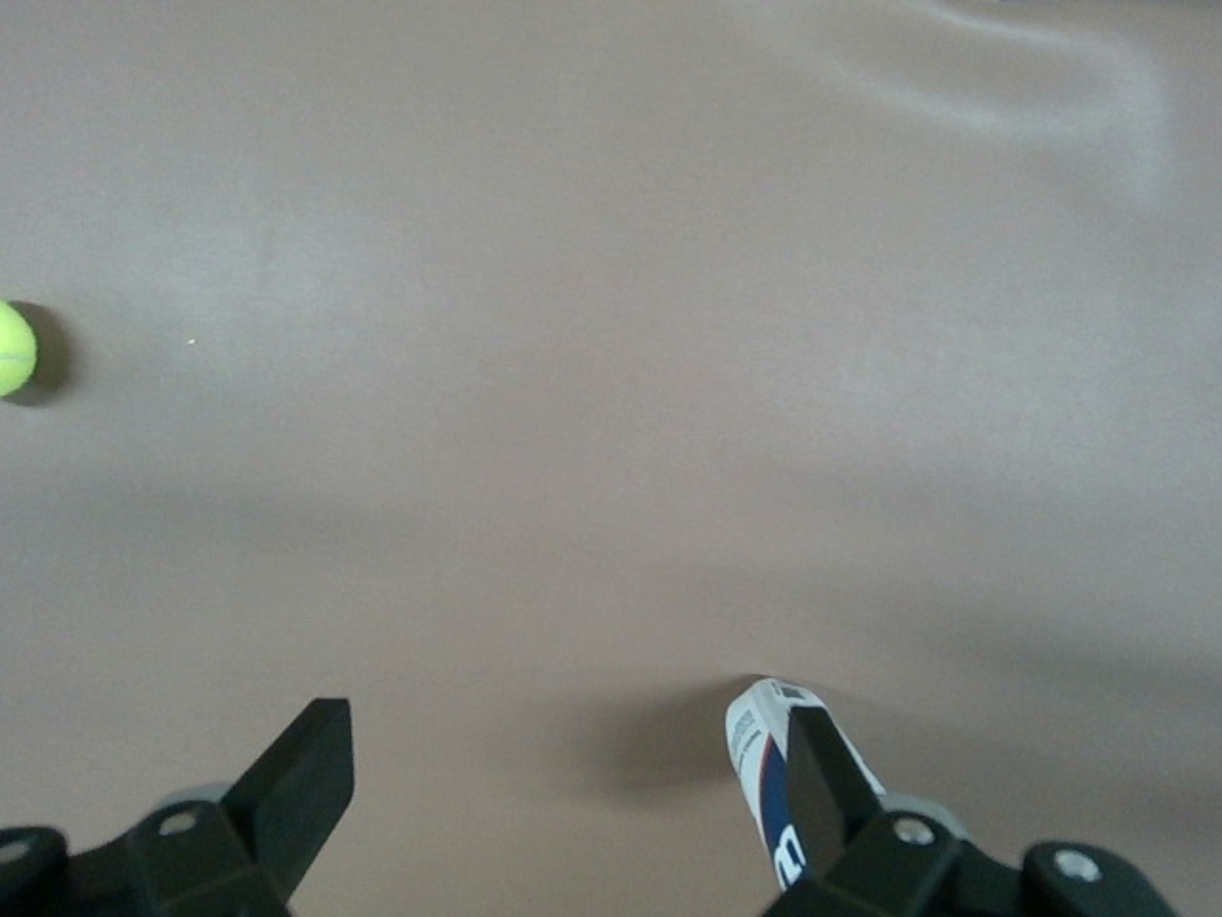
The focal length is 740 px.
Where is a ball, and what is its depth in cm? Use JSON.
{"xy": [20, 348], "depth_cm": 45.7}
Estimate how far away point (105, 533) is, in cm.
50.2
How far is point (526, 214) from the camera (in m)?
0.49
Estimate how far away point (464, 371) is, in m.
0.50
